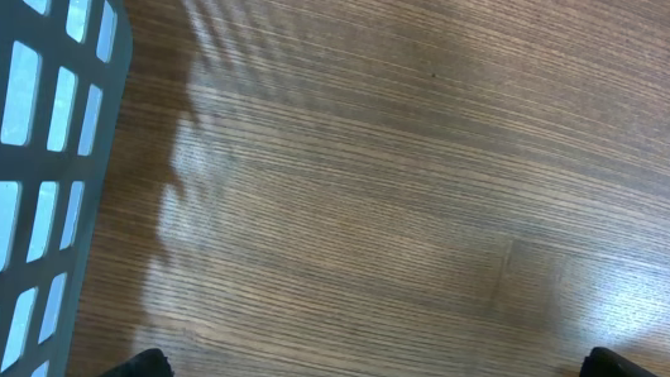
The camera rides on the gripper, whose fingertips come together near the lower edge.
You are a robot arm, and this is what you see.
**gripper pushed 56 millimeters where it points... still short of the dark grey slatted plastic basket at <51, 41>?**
yes

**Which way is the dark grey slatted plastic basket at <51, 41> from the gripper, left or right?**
left

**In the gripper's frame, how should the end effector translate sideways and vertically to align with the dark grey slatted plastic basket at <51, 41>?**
left by 109 millimeters; up by 68 millimeters

